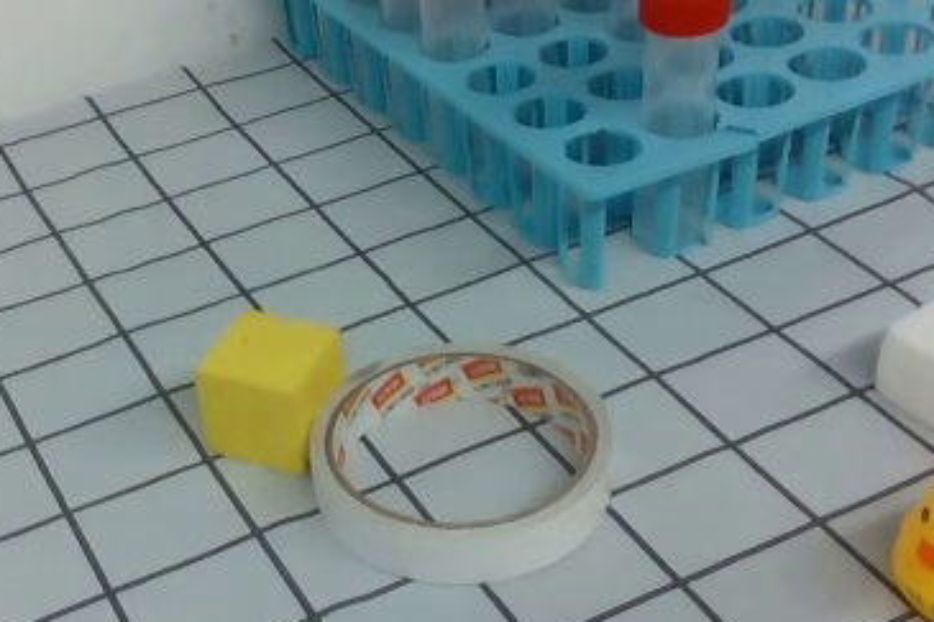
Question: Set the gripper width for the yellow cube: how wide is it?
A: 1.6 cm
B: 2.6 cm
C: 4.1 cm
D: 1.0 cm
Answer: C

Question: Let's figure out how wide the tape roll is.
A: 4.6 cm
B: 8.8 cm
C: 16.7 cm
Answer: B

